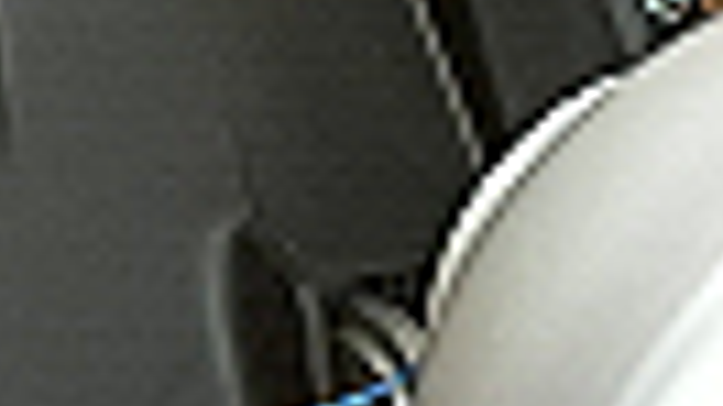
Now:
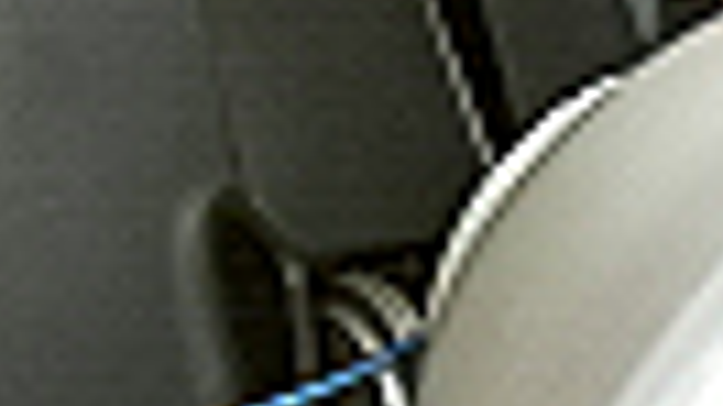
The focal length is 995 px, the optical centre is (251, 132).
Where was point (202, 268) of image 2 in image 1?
[222, 296]
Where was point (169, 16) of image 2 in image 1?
[186, 53]
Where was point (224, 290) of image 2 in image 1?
[243, 316]
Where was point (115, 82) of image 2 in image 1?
[136, 118]
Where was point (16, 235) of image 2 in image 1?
[46, 267]
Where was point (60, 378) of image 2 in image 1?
[90, 403]
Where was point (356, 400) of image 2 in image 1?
out of view
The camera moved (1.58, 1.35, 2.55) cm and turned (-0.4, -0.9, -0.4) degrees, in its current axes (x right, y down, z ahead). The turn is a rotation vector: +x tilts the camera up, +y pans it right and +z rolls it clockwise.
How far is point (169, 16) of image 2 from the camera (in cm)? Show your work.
Match in image 1: (186, 53)
Lens distortion: small
Without the rotation = (186, 53) rotated by (0.4, 0.9, 0.4) degrees = (202, 46)
Disparity in x = 202 - 169 = 33 px
Pixels from centre = 202 - 251 = -49 px
Depth = (focal length * move right - pixels from centre * move ahead) / disparity = (995 * 1.58 - (-49) * 2.55) / 33 = (1572.1 - (-124.95)) / 33 = 1697.05 / 33 = 51.4 cm
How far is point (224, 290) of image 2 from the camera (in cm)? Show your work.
Match in image 1: (243, 316)
Lens distortion: small
Without the rotation = (243, 316) rotated by (0.4, 0.9, 0.4) degrees = (257, 309)
Disparity in x = 257 - 224 = 33 px
Pixels from centre = 257 - 251 = 6 px
Depth = (focal length * move right - pixels from centre * move ahead) / disparity = (995 * 1.58 - 6 * 2.55) / 33 = (1572.1 - 15.3) / 33 = 1556.8 / 33 = 47.2 cm
